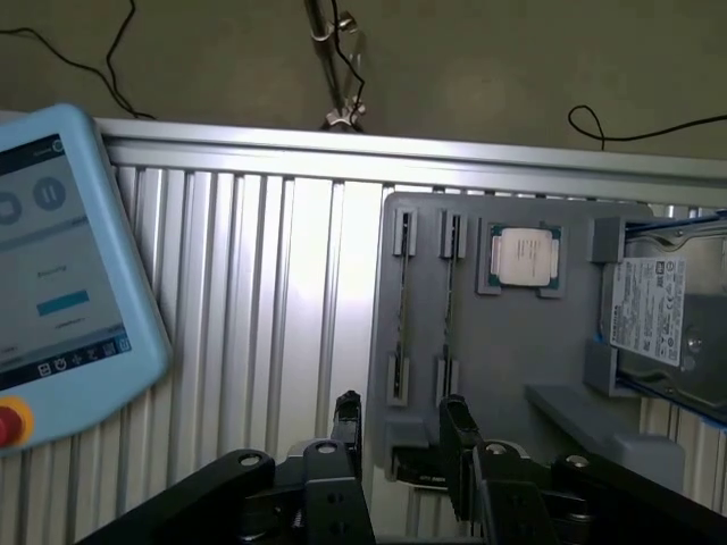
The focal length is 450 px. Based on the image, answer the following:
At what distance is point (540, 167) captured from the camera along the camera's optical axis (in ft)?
1.145

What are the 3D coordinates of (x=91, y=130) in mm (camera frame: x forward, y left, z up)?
(315, 193, 105)

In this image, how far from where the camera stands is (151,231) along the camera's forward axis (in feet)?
1.160

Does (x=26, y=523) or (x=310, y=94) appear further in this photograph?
(x=310, y=94)

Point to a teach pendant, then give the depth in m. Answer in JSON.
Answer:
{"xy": [57, 262], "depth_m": 0.320}

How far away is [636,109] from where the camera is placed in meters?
1.175

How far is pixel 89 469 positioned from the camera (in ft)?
1.174

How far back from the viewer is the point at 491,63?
1.184 metres

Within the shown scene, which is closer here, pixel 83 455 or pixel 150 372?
pixel 150 372

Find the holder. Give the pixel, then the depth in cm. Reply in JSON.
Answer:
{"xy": [568, 363], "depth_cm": 34.0}

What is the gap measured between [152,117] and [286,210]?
1059 millimetres

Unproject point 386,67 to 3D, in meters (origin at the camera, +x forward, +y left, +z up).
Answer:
(1.187, -0.064, 0.561)

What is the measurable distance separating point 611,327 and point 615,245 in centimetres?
5.8

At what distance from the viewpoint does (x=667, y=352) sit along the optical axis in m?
0.252

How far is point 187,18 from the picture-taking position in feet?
3.946

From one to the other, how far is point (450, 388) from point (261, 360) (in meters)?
0.147

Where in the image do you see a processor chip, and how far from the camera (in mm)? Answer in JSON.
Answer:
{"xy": [523, 256], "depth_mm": 326}

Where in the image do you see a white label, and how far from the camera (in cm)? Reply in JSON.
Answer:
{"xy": [648, 312], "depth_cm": 27.4}

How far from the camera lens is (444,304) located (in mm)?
339

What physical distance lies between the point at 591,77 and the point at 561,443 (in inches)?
45.77
